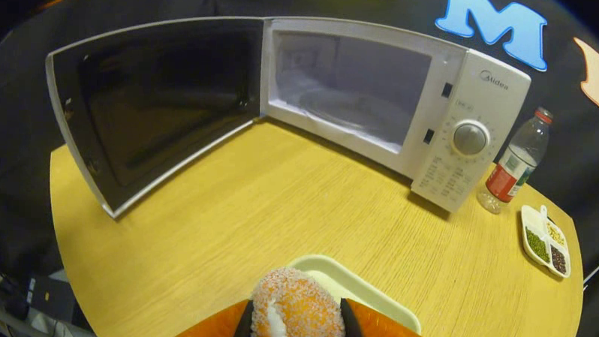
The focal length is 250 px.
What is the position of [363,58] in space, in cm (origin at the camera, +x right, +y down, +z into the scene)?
(9.0, -18.3, 30.4)

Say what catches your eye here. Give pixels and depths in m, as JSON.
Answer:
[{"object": "microwave oven", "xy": [392, 106], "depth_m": 0.320}, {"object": "tabletop", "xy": [265, 215], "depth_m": 0.265}, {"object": "pale tray", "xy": [374, 293], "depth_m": 0.181}]

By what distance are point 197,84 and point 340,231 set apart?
284 mm

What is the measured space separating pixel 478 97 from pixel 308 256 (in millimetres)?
261

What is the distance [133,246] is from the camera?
0.20m

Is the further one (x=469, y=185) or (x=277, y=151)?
(x=277, y=151)

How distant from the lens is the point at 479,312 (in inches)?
6.51

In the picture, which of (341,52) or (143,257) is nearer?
(143,257)

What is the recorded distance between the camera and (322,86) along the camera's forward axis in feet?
1.25

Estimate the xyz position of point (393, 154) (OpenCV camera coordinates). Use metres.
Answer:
(0.139, -0.028, 0.338)

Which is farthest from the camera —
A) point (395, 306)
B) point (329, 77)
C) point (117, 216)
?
point (329, 77)

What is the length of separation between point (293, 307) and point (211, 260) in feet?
0.44

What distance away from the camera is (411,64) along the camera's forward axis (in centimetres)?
26.2

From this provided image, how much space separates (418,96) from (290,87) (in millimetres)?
226

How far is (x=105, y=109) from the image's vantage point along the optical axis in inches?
6.95

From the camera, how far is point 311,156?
37.9cm

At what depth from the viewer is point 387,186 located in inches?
13.27

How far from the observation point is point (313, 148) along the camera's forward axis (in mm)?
400
